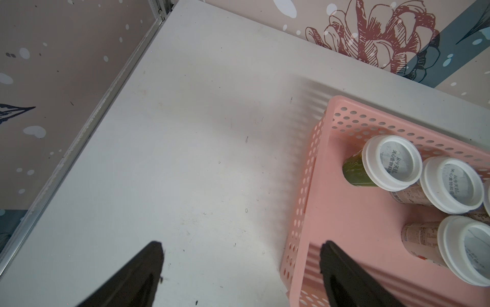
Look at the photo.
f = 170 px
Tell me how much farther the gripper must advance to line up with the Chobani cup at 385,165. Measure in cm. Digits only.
13.3
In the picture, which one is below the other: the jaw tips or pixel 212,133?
The jaw tips
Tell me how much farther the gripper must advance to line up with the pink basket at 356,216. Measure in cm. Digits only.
14.1
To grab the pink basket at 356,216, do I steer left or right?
right
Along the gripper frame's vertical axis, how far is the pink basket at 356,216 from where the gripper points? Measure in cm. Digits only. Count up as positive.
-12.9
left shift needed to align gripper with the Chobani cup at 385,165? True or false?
False
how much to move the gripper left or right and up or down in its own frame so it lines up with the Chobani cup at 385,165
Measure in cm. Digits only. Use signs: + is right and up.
(19.1, -3.3)
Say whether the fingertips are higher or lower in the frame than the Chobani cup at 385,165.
Lower
